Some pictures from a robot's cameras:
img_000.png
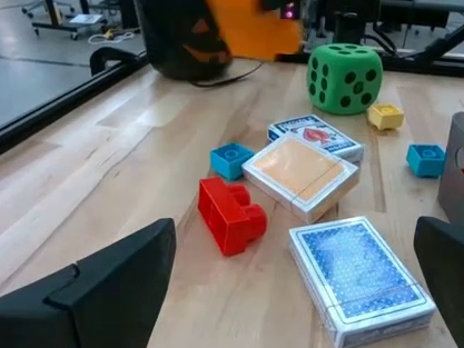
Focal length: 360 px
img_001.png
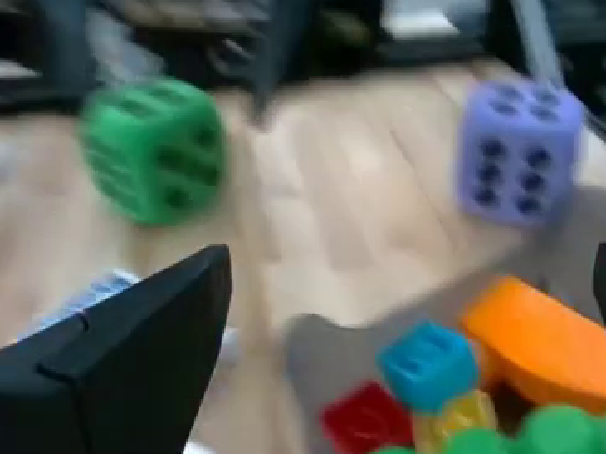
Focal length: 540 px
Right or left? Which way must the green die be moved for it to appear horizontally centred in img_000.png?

left

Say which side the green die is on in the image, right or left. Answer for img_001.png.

left

